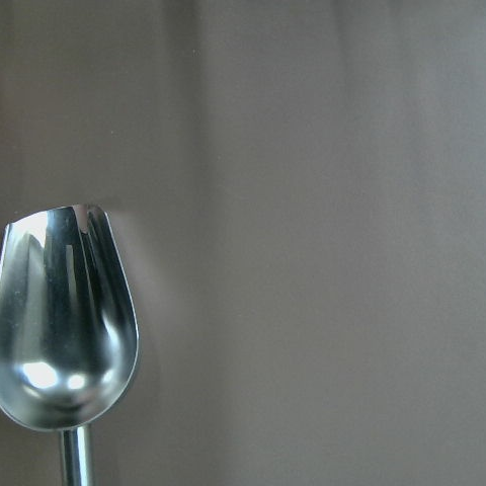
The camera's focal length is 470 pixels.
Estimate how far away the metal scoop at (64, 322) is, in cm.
30.2
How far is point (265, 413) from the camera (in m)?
0.333
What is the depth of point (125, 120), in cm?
33.9
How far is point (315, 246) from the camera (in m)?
0.338
